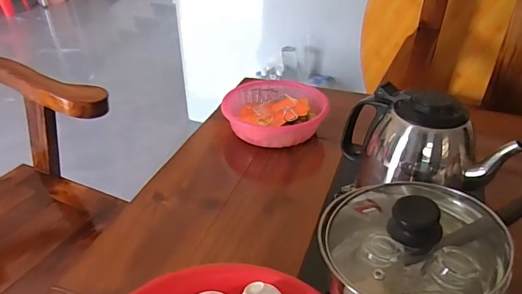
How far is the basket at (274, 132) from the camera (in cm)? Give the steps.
Opposite edges: (220, 108), (329, 108)
True size ≈ 18.1 cm
Size in pixels = 329 - 220 = 109 px
Focal length ≈ 430 px
Depth = focal length * true size / size in pixels = 430 * 18.1 / 109 = 71.4 cm
